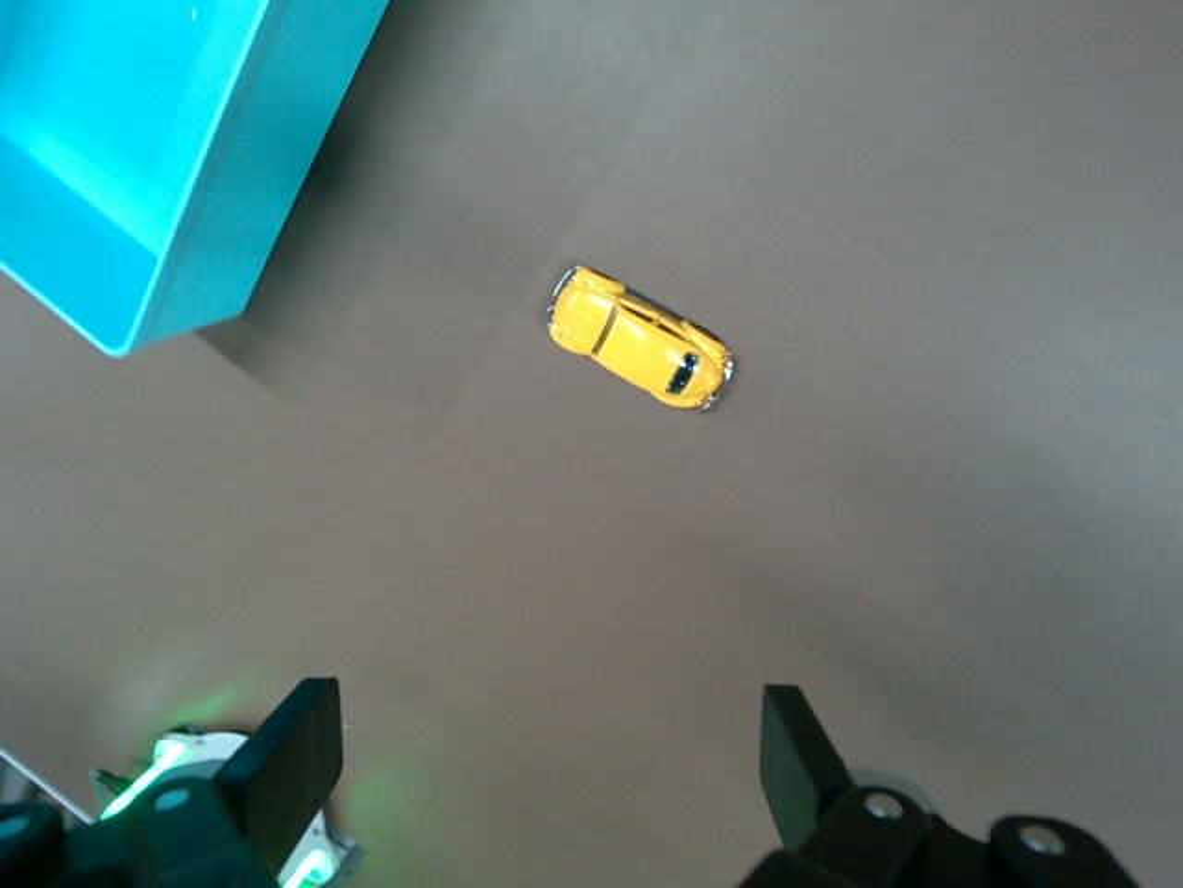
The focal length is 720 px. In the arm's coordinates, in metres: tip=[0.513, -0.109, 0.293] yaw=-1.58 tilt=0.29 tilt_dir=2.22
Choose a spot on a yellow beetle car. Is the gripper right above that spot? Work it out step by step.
Yellow beetle car: at (597, 319)
Going straight down, the gripper lands at: (690, 429)
Offset right in the image ≈ -0.050 m
Offset up in the image ≈ 0.070 m
Image right, in the arm's axes = (cos(yaw), sin(yaw)) = (cos(-1.58), sin(-1.58)) = (-0.009, -1.000)
Image up, in the arm's axes = (-sin(yaw), cos(yaw)) = (1.000, -0.009)
Move = offset right × image right + offset up × image up = -0.050 × (-0.009, -1.000) + 0.070 × (1.000, -0.009) = (0.070, 0.049) m
Goal = tip + move = (0.513, -0.109) + (0.070, 0.049) = (0.583, -0.060) m
Distance to move = √(0.070² + 0.049²) = 0.085 m
Lined up (within 0.02 m)? 0.085 ≥ 0.02, so no
